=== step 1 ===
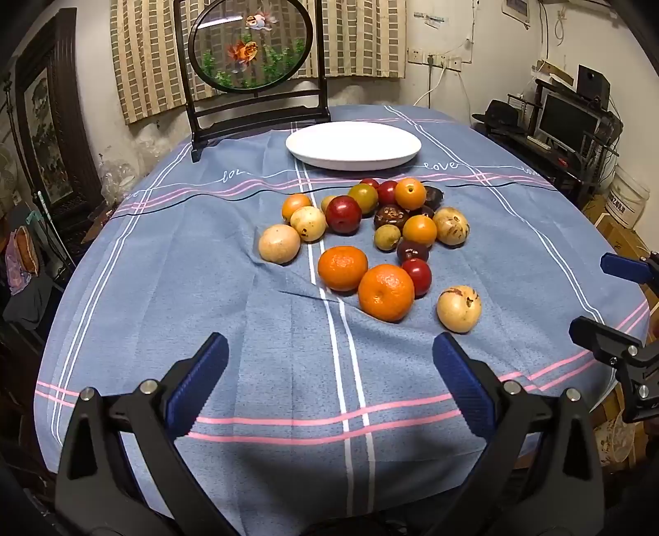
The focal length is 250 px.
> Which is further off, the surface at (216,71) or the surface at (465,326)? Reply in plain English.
Ranking the surface at (216,71) and the surface at (465,326) by depth, the farther comes out as the surface at (216,71).
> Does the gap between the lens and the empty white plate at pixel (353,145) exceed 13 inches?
Yes.
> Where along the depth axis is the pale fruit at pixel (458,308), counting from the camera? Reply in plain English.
The camera sees the pale fruit at pixel (458,308) at a depth of 7.0 inches.
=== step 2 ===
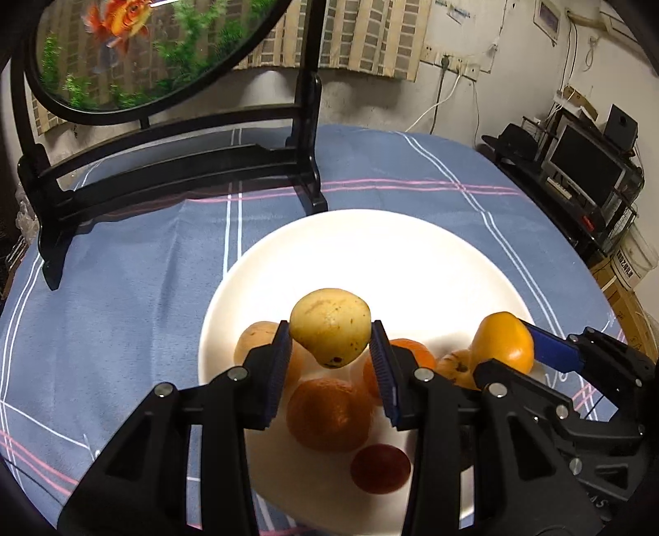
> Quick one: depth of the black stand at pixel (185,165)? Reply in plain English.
The black stand at pixel (185,165) appears at a camera distance of 8.9 inches.
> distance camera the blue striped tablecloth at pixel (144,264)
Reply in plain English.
Looking through the camera, the blue striped tablecloth at pixel (144,264) is about 7.5 inches away.
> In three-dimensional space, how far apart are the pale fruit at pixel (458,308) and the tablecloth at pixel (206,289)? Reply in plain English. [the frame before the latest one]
The direct distance between the pale fruit at pixel (458,308) and the tablecloth at pixel (206,289) works out to 9.2 inches.
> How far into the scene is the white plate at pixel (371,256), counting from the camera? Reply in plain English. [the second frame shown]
Along the camera's viewing axis, the white plate at pixel (371,256) is 8.6 inches out.
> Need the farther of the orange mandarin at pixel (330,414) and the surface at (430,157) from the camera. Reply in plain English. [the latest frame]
Comparing how far the orange mandarin at pixel (330,414) and the surface at (430,157) are from the camera, the farther is the surface at (430,157).
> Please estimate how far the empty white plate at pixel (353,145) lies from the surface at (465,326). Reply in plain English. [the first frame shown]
The surface at (465,326) lies at a distance from the empty white plate at pixel (353,145) of about 16.5 inches.
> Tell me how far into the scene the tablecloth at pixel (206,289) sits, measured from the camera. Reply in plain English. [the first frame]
As far as I can tell, the tablecloth at pixel (206,289) is 9.3 inches from the camera.
